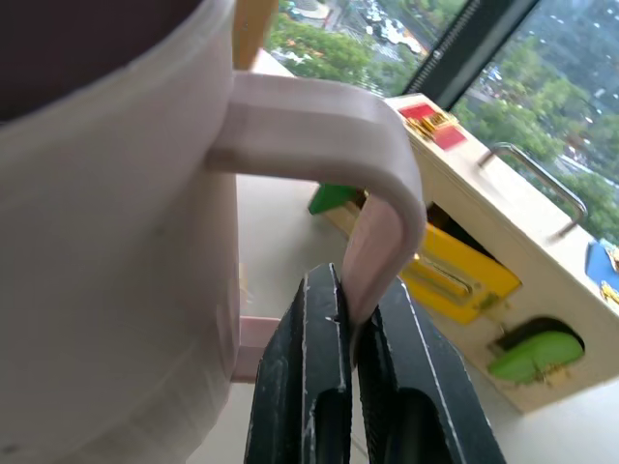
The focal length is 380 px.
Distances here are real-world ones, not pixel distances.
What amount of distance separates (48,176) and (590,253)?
38.3 centimetres

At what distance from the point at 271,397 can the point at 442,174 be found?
28.8 cm

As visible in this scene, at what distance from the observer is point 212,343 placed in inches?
3.50

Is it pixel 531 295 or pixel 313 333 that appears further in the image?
pixel 531 295

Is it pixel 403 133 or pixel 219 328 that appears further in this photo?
pixel 219 328

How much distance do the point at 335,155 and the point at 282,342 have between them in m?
0.034

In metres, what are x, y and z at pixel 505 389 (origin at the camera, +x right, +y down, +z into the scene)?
(0.188, 0.147, 0.353)

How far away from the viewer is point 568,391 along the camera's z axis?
32.6 cm

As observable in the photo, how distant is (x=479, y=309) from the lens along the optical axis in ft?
1.102

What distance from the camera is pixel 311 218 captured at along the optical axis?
410 mm

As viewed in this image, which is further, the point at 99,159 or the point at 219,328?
the point at 219,328

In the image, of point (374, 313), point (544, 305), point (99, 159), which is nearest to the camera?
point (99, 159)

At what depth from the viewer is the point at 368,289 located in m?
0.068

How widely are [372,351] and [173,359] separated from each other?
42 mm

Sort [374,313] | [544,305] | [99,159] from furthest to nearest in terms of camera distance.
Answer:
[544,305], [374,313], [99,159]

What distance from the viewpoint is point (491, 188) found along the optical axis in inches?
12.47

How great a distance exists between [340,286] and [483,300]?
0.294 meters

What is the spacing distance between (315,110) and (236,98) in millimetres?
12

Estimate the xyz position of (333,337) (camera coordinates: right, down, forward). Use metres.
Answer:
(0.005, 0.018, 0.066)

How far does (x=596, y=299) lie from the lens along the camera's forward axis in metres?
0.281

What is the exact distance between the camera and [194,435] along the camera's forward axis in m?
0.107

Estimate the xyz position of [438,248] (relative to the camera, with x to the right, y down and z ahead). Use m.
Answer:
(0.112, 0.014, 0.317)

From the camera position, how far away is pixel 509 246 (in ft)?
0.992
